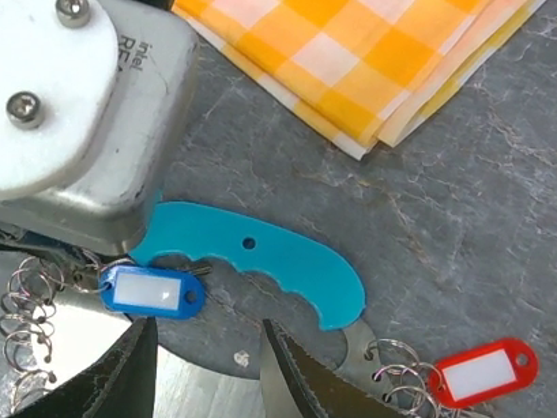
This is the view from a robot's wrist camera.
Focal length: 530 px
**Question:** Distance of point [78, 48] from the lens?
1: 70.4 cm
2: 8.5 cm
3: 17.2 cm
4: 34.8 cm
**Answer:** 2: 8.5 cm

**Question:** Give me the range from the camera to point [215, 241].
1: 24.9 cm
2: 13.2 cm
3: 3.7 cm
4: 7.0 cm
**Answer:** 1: 24.9 cm

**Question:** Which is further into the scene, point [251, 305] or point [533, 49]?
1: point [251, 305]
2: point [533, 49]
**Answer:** 2: point [533, 49]

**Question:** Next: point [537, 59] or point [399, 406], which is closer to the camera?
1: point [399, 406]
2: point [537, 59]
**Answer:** 1: point [399, 406]

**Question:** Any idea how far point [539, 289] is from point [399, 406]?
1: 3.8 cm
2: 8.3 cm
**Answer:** 2: 8.3 cm

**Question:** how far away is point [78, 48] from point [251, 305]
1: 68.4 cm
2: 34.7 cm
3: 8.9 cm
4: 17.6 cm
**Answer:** 4: 17.6 cm

